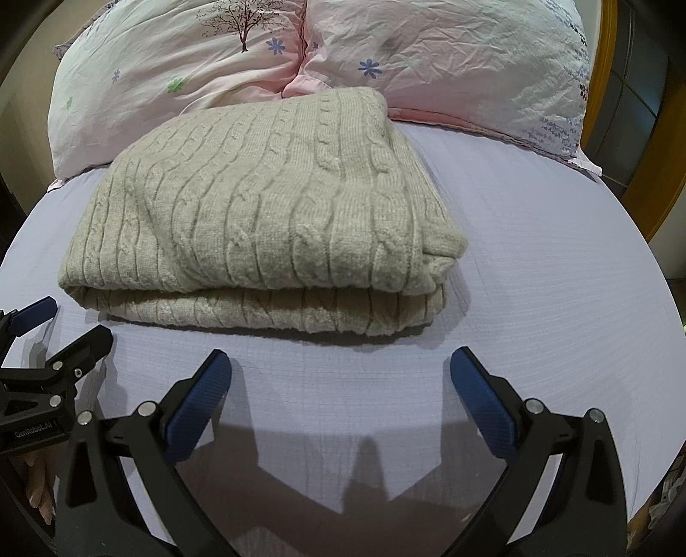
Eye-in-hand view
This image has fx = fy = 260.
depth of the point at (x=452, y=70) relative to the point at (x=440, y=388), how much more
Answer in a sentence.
The point at (x=452, y=70) is farther by 9.4 cm.

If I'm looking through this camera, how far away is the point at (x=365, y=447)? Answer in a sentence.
I'd estimate 9.8 cm.

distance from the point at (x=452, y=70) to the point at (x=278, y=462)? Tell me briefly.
Around 36.8 cm, point to point.

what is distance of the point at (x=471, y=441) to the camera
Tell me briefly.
Somewhere near 9.7 cm.

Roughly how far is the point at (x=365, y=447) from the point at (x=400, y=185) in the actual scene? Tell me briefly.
Approximately 11.1 cm.

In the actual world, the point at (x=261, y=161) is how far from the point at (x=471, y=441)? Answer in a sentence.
I'd say 16.6 cm.

